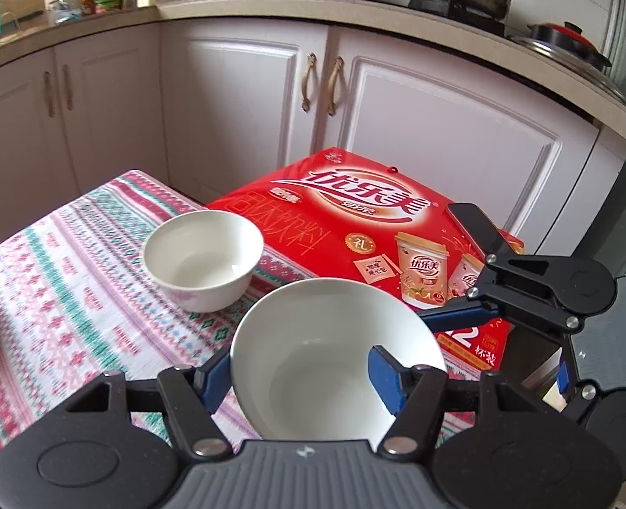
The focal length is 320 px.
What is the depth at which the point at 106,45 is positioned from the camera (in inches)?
26.58

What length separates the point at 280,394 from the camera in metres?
0.153

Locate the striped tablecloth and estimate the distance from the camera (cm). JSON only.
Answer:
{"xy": [61, 296], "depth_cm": 27.2}

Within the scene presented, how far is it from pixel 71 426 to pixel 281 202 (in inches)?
16.76

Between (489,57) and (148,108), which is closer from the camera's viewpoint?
(489,57)

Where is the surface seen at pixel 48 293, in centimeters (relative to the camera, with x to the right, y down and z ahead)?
(-29.2, 3.8, 27.0)

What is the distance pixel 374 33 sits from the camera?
552mm

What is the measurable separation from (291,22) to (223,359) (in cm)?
75.5

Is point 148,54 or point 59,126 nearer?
point 59,126

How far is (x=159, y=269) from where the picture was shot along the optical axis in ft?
0.925

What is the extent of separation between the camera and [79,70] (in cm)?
65.1

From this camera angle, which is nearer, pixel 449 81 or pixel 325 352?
pixel 325 352

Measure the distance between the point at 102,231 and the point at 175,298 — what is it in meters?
0.191

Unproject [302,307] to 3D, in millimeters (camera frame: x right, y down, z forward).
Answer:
(-6, 29, 174)

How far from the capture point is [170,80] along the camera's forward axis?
2.995 feet

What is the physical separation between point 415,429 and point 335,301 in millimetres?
122

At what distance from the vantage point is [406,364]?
6.60 inches

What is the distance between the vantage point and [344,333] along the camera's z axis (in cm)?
18.4
